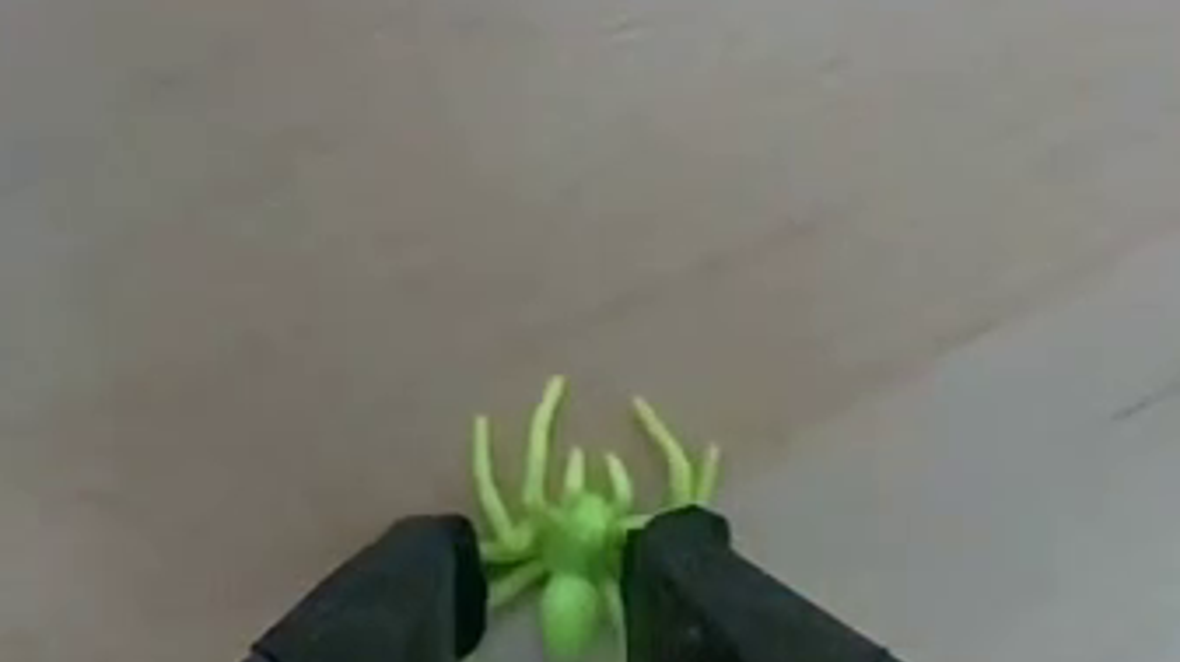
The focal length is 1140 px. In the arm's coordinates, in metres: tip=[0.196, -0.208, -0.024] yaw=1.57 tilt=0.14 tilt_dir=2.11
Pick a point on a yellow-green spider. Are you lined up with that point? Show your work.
Yellow-green spider: pixel (561, 572)
Where the gripper would land: (542, 567)
Gap right in the picture: about -0.001 m
Gap up in the picture: about 0.004 m
Picture right, in the arm's axes = (cos(yaw), sin(yaw)) = (cos(1.57), sin(1.57)) = (0.001, 1.000)
Picture up, in the arm's axes = (-sin(yaw), cos(yaw)) = (-1.000, 0.001)
Move = gap right * picture right + gap up * picture up = -0.001 * (0.001, 1.000) + 0.004 * (-1.000, 0.001) = (-0.004, -0.001) m
New position = tip + move = (0.196, -0.208) + (-0.004, -0.001) = (0.192, -0.209) m
Distance to move = sqrt((-0.004)^2 + (-0.001)^2) = 0.004 m
Lined up (within 0.02 m)? 0.004 < 0.02, so yes
